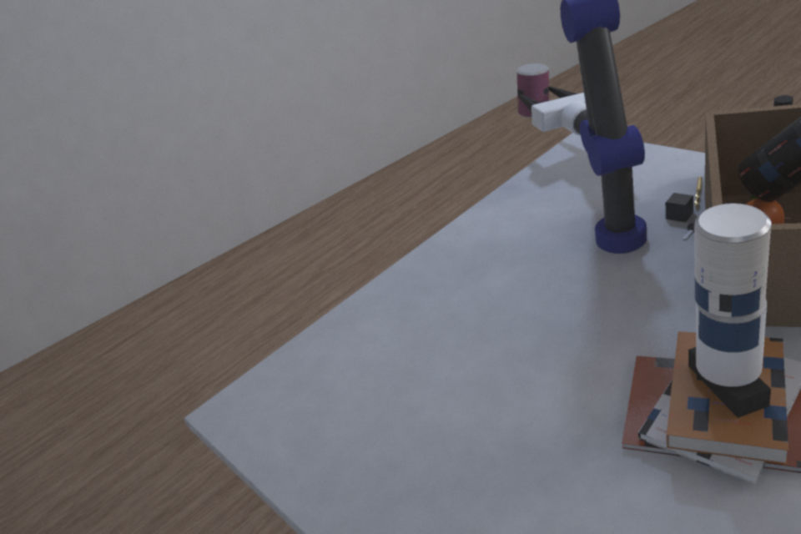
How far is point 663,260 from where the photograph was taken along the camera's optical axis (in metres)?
1.19

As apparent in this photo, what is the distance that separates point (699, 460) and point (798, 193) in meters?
0.65

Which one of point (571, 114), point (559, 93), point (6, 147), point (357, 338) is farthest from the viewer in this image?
point (6, 147)

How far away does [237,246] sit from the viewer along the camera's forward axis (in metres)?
3.45

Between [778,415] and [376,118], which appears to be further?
[376,118]

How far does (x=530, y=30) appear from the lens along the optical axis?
4058 mm

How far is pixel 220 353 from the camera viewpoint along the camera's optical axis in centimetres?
275.3

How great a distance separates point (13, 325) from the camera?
298.4 cm

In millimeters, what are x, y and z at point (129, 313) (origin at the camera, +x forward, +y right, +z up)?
(3171, -1249, -214)

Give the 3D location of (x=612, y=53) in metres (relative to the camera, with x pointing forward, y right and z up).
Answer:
(1.108, 0.342, 0.344)

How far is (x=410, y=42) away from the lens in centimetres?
362.0

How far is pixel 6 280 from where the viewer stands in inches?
114.27

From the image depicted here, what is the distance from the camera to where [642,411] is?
922 mm

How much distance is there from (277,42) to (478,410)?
8.626 ft

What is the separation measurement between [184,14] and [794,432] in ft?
9.28

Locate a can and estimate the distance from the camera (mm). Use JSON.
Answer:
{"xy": [731, 259], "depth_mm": 726}

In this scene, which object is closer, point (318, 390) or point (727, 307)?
point (727, 307)

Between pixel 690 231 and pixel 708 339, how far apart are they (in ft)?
1.56
